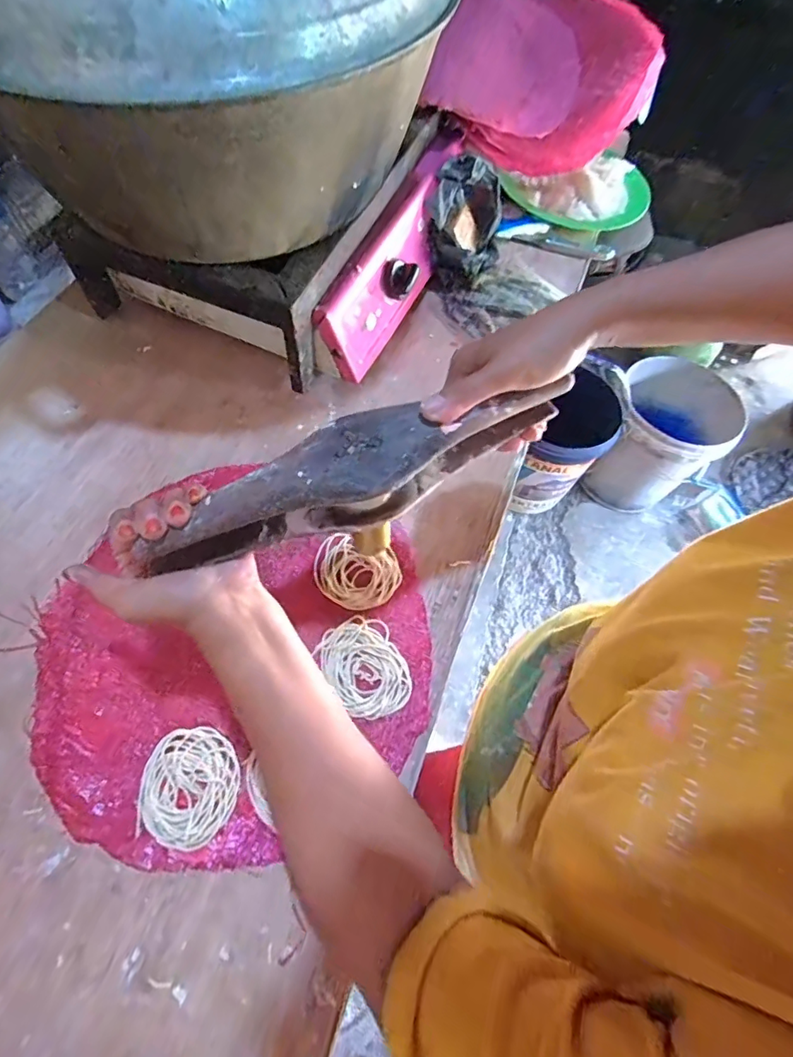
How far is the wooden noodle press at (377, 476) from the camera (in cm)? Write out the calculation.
Endpoints: (136, 571), (569, 377)
Physical size: about 32.9 cm
Size in the image = sqrt((569 - 136)^2 + (571 - 377)^2) = 474 px
Focal length: about 500 px
Depth = focal length * physical size / size in the image = 500 * 32.9 / 474 = 34.7 cm
